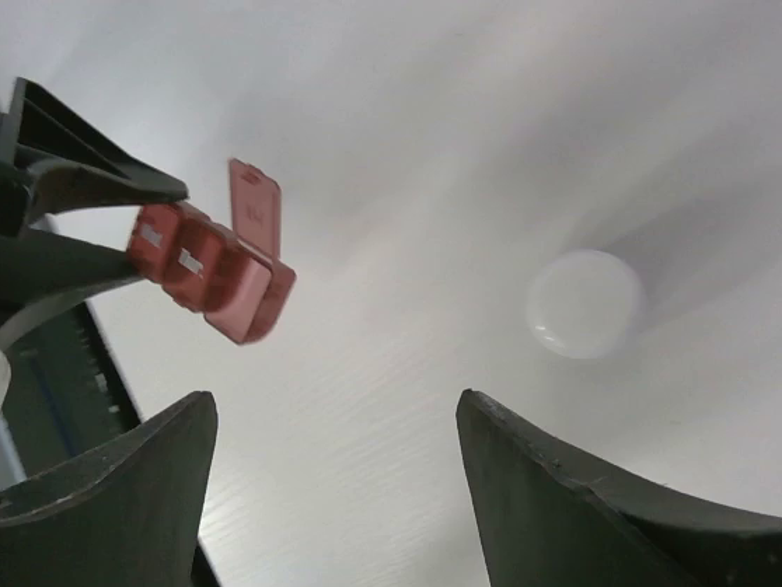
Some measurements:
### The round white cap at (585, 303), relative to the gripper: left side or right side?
right

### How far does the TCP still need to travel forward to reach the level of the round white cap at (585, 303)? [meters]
0.074

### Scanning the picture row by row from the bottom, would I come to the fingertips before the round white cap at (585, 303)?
yes

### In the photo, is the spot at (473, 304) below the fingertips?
no

